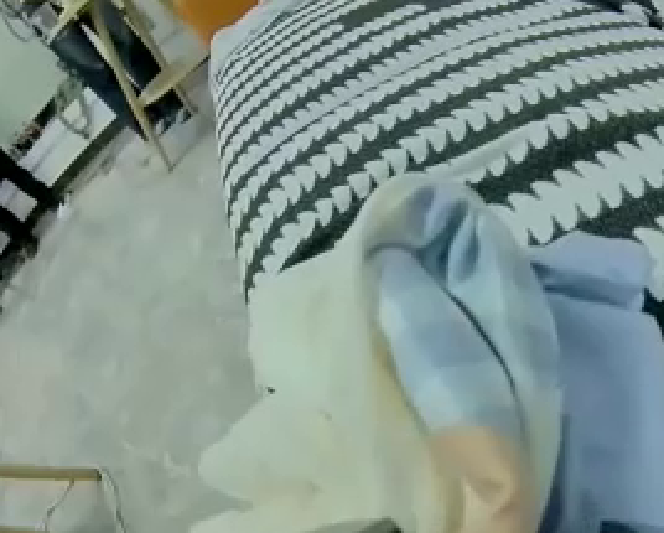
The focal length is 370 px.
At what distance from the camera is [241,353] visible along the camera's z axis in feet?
2.54

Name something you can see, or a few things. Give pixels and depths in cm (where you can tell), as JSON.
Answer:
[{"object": "black-and-white patterned sofa seat", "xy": [516, 112], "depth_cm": 24.1}, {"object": "cloth", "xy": [469, 385]}]

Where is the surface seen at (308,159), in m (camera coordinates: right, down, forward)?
(-0.023, -0.093, 0.346)

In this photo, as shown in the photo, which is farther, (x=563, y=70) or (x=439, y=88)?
(x=439, y=88)

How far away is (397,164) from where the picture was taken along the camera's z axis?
10.64 inches

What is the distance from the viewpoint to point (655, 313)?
0.12 metres

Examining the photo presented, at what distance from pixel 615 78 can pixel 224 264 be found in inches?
34.42

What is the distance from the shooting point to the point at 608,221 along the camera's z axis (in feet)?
0.52

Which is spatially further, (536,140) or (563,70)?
(563,70)

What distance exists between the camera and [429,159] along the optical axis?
10.02 inches

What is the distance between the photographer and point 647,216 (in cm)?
14.8

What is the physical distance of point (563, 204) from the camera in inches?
7.05

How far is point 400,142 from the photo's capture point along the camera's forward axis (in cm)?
28.5

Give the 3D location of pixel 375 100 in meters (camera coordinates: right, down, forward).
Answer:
(0.032, -0.155, 0.351)

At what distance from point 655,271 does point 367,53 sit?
400mm

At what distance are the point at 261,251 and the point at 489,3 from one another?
397 mm

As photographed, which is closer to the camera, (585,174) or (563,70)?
(585,174)

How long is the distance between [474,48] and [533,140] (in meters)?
0.18
